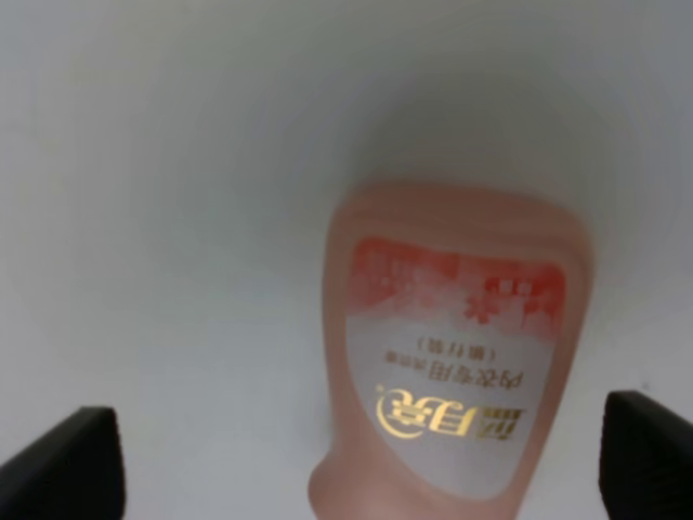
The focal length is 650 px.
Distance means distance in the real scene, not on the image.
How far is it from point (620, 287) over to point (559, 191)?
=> Around 2.8 centimetres
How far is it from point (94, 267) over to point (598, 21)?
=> Around 14.9 centimetres
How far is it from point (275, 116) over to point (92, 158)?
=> Around 5.6 centimetres
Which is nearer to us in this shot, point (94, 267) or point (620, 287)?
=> Point (620, 287)
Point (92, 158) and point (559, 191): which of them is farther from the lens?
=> Point (92, 158)
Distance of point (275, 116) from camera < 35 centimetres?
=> Yes
